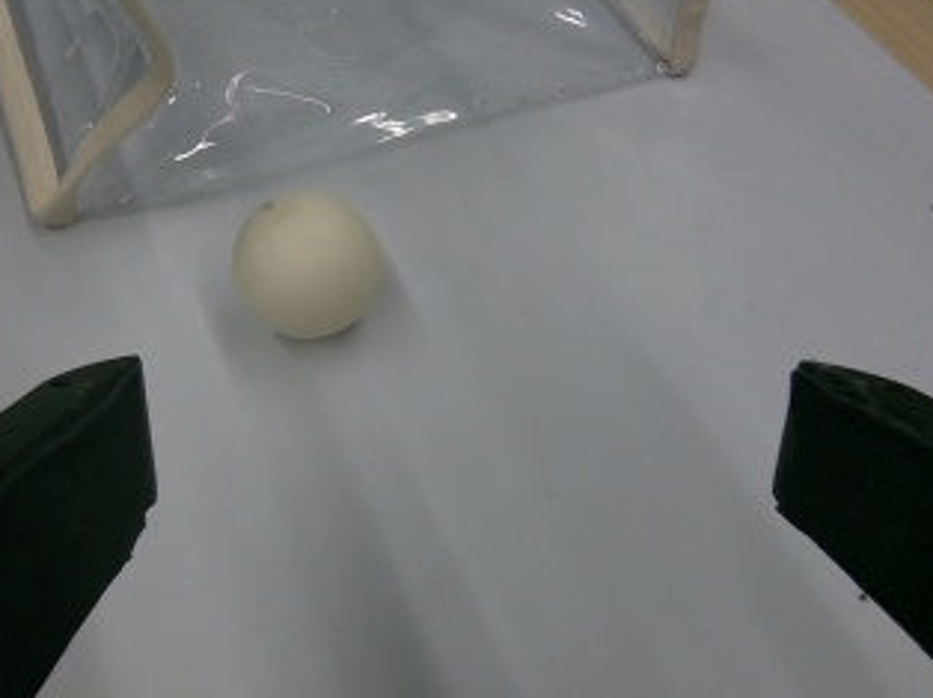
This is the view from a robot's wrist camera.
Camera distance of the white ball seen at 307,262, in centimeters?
16.0 cm
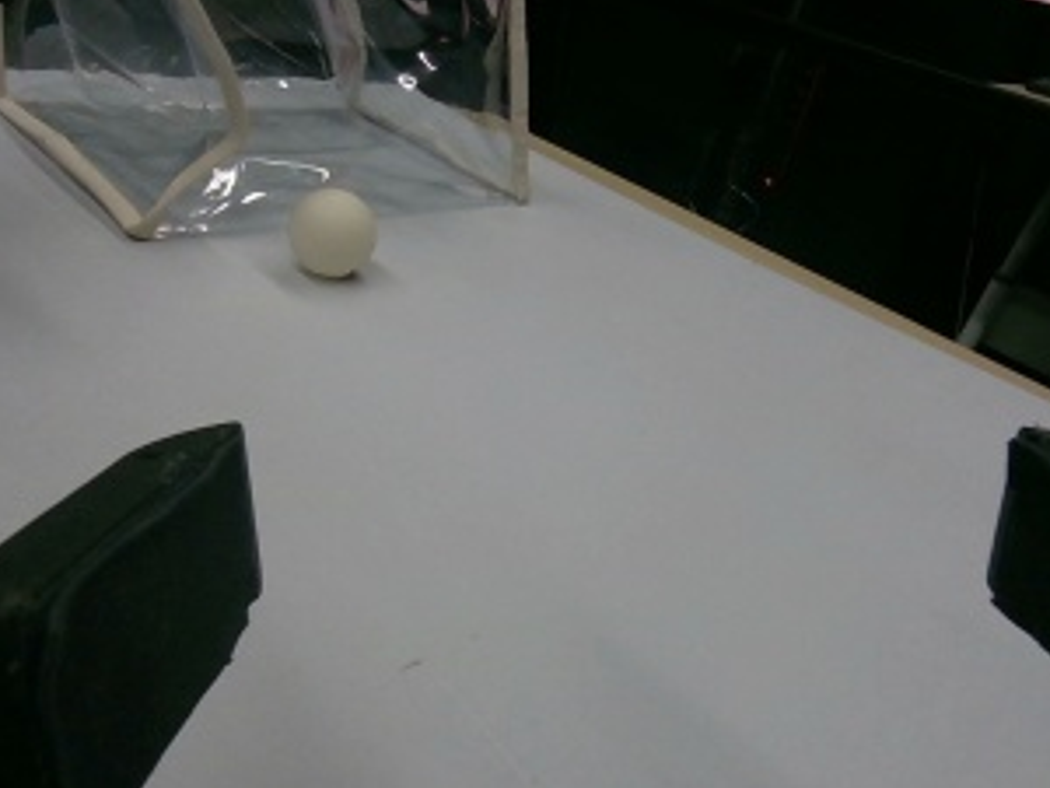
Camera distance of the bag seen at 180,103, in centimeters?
49.4 cm
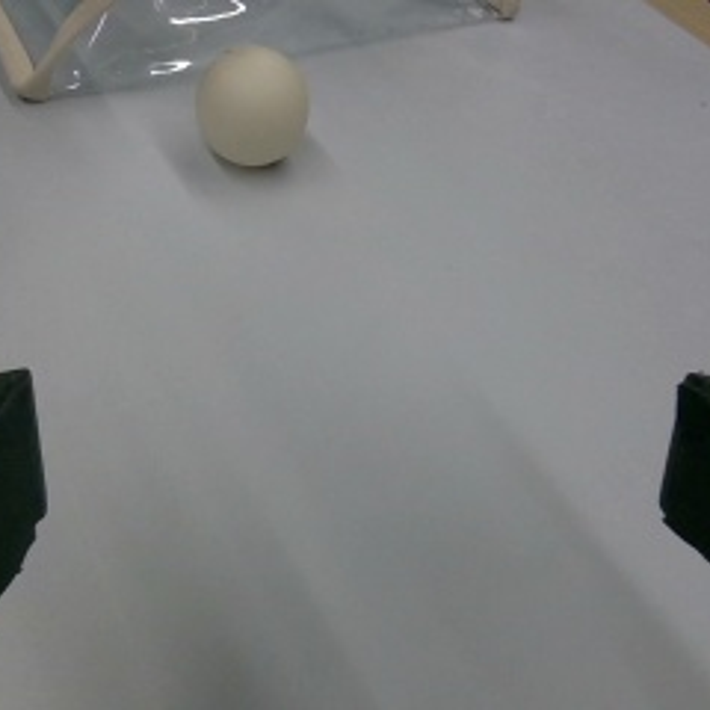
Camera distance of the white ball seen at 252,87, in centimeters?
21.0 cm
